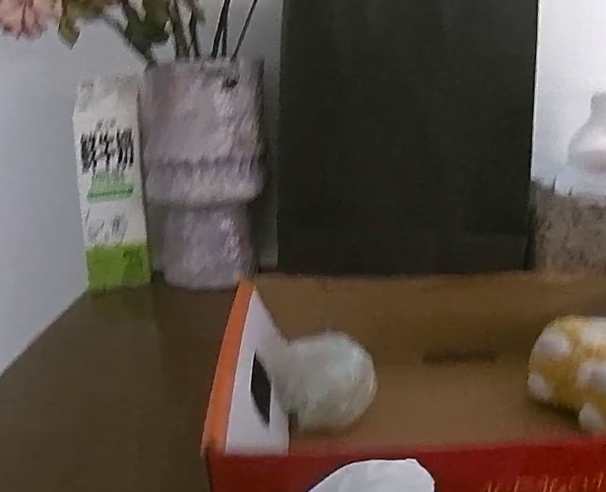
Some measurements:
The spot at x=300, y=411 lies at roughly 14.4 inches from the camera.
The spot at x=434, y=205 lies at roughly 24.4 inches from the camera.
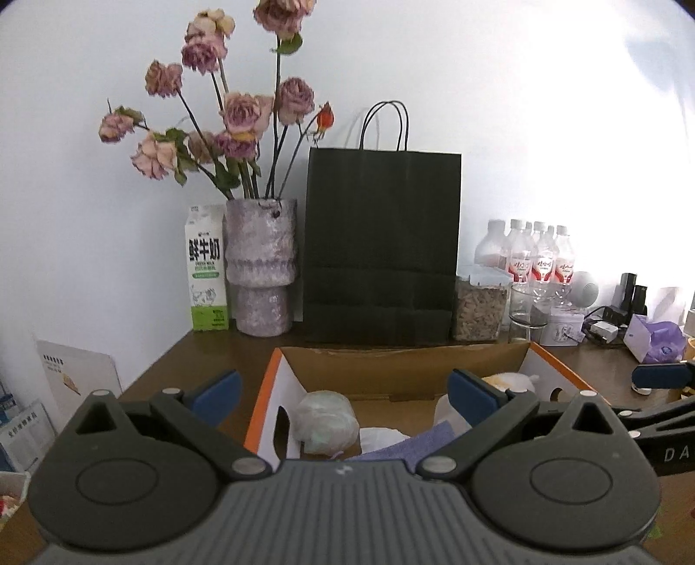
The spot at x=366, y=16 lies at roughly 19.5 inches from the camera.
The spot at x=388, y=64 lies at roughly 20.8 inches from the camera.
